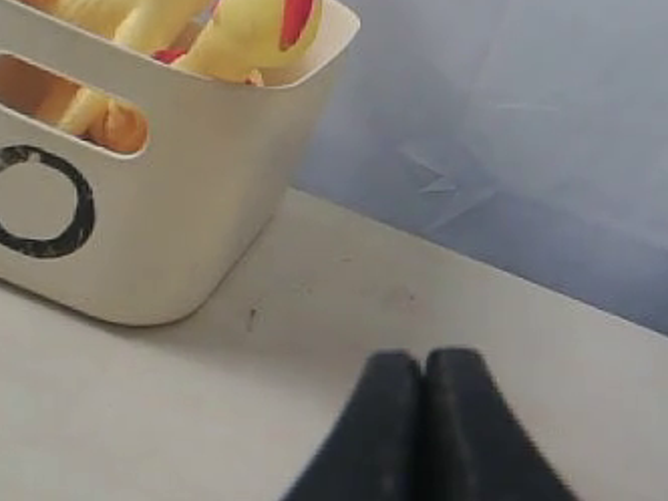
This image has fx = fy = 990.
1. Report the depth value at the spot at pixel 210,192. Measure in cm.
~48 cm
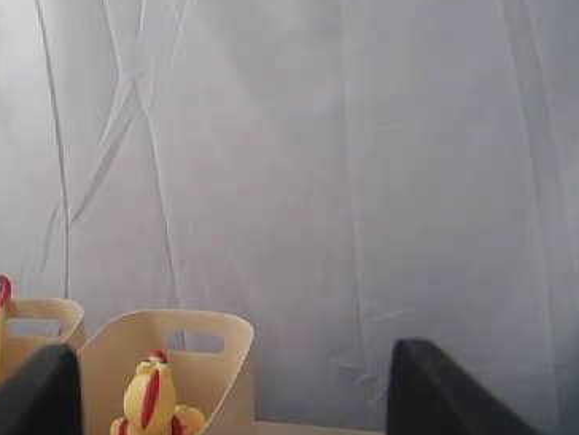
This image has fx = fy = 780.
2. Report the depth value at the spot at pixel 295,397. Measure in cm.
~108 cm
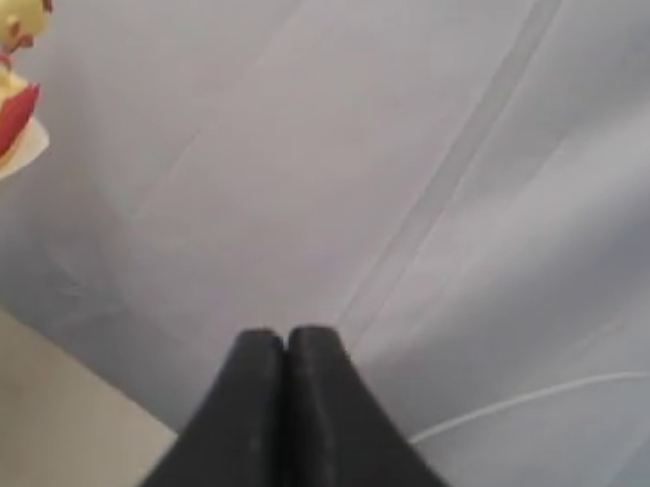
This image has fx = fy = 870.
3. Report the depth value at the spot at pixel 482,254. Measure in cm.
~84 cm
